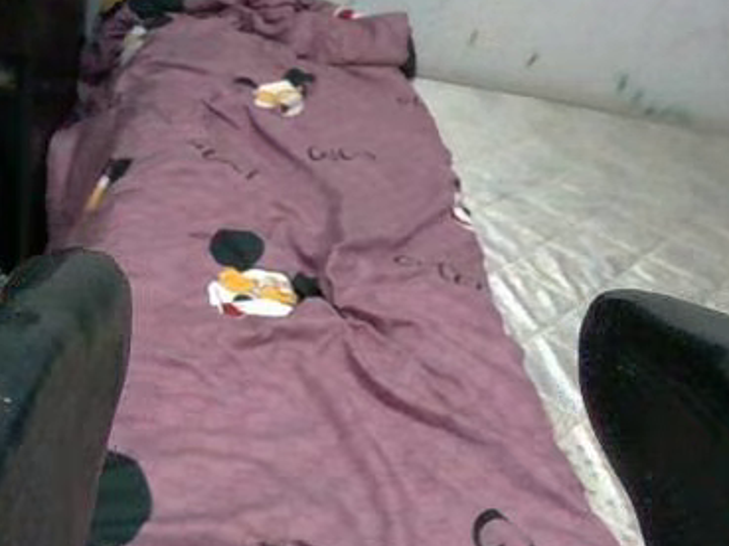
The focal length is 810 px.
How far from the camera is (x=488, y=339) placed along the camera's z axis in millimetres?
734

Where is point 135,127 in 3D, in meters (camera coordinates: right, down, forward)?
(-0.280, -0.178, 0.958)

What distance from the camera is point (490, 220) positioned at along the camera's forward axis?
1005 millimetres

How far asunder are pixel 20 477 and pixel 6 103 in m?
1.10

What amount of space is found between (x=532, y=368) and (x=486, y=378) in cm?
10.0

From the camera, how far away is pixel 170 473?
21.44 inches

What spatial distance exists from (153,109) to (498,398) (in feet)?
1.88

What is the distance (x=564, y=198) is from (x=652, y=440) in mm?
1060

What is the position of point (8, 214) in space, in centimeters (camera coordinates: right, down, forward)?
(-51.9, -8.5, 113.5)

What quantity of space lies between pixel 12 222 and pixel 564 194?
79.2 centimetres

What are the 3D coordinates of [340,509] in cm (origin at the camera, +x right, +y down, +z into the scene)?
(-1.7, 16.1, 55.4)

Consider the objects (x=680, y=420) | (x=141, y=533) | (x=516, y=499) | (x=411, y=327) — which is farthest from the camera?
(x=411, y=327)

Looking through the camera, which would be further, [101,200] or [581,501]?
[101,200]

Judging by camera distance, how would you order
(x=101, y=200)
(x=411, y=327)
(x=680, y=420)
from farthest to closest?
(x=101, y=200) → (x=411, y=327) → (x=680, y=420)

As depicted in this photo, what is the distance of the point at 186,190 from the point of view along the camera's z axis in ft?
2.76

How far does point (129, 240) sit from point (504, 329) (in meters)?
0.37

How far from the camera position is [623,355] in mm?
95

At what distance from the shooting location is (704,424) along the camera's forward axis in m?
0.08

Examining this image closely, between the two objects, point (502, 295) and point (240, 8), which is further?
point (240, 8)

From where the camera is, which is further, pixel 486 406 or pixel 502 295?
pixel 502 295

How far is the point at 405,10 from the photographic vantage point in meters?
1.36

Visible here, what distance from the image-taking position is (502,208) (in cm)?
104.2

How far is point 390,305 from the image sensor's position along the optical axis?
0.74m
